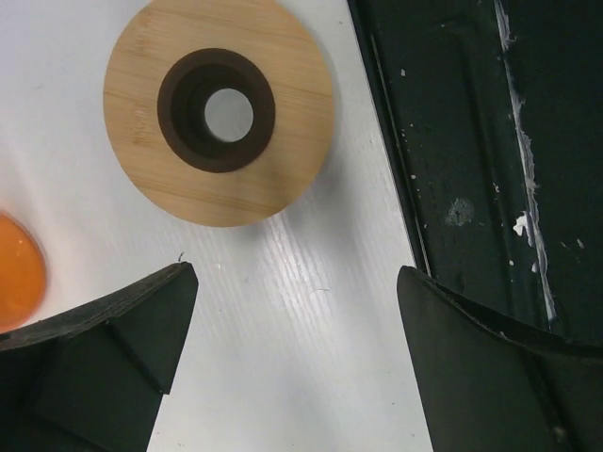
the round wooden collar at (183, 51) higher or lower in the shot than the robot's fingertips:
higher
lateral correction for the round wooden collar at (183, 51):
left
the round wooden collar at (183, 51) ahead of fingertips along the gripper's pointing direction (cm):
10.0
